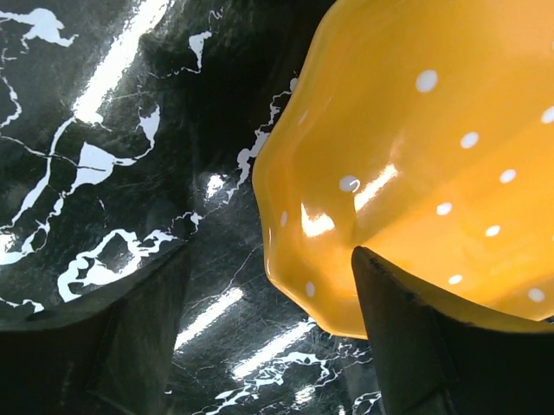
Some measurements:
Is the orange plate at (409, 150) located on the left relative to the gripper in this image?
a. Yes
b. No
b. No
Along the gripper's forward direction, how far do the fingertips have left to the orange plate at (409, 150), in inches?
0.7 in.
